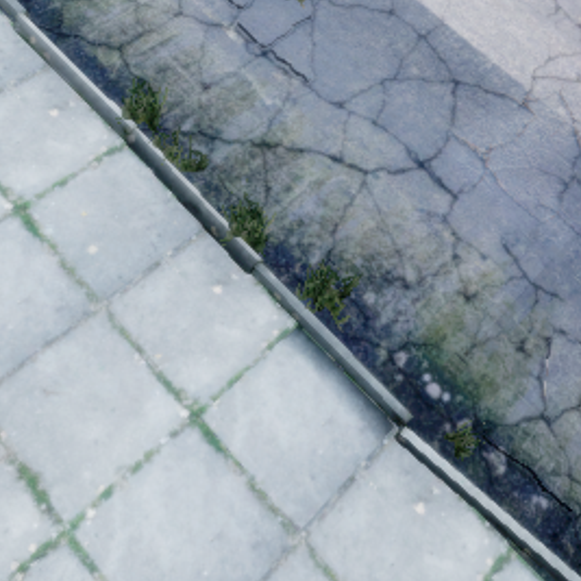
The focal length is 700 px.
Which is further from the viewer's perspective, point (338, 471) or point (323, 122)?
point (323, 122)

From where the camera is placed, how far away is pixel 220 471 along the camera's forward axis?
4676mm

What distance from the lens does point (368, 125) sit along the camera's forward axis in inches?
238

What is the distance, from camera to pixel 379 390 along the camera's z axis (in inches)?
195

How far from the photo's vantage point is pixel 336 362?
5.13 metres

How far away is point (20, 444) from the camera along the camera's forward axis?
449 centimetres

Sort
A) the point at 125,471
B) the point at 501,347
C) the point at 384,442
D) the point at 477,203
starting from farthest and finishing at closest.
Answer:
the point at 477,203 > the point at 501,347 > the point at 384,442 > the point at 125,471

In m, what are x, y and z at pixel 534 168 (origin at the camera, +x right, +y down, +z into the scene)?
(2.20, -1.13, 6.24)

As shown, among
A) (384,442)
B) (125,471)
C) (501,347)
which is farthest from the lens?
(501,347)

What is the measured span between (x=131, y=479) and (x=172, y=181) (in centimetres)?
215

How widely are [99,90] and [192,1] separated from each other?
58.4 inches

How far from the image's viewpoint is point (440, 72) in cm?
649

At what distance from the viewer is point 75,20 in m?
5.86

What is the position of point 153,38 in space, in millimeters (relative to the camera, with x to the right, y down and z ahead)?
(-1236, -2285, 5961)

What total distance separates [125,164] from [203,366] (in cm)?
174

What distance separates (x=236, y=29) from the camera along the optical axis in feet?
20.3

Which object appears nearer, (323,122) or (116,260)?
(116,260)

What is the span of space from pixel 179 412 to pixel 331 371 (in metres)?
1.08

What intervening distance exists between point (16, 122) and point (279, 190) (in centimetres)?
217

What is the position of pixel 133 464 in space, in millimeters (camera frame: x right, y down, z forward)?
(-990, 1053, 4580)

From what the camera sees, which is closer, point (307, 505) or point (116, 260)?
point (307, 505)

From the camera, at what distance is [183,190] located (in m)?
5.28

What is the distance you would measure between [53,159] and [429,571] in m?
3.91
